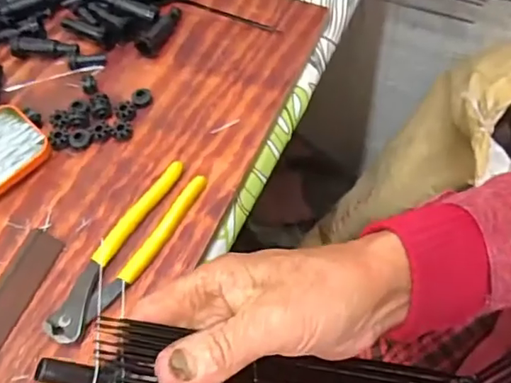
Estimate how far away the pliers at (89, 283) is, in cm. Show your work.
Edges: (182, 165), (50, 338)
Actual span across the view ≈ 17.5 cm
Span in pixels = √((182 - 50)² + (338 - 165)²) = 218 px
Focal length ≈ 540 px
Depth = focal length · actual span / span in pixels = 540 · 17.5 / 218 = 43.3 cm
